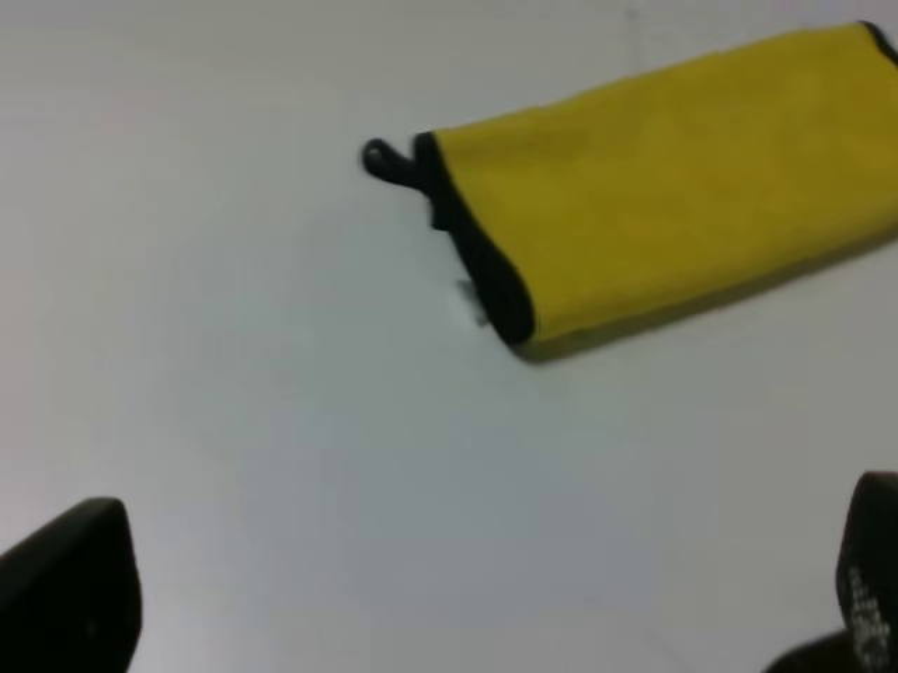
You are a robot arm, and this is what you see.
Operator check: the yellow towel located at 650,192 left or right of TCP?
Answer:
Right.
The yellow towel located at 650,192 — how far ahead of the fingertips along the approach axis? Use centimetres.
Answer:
27.8 centimetres.
